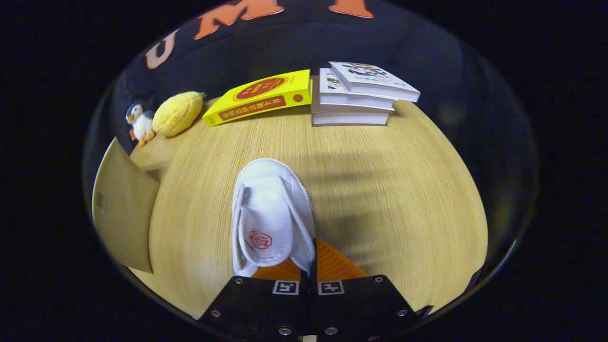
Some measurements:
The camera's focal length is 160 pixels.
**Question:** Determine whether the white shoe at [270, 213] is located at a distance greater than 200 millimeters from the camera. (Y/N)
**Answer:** N

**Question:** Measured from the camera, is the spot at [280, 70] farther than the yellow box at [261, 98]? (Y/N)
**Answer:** Y

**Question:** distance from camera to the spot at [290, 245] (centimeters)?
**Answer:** 11.0

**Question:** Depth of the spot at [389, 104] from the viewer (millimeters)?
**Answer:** 248

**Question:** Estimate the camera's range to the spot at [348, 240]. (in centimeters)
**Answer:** 15.6

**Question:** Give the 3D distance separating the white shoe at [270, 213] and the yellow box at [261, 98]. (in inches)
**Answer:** 10.1

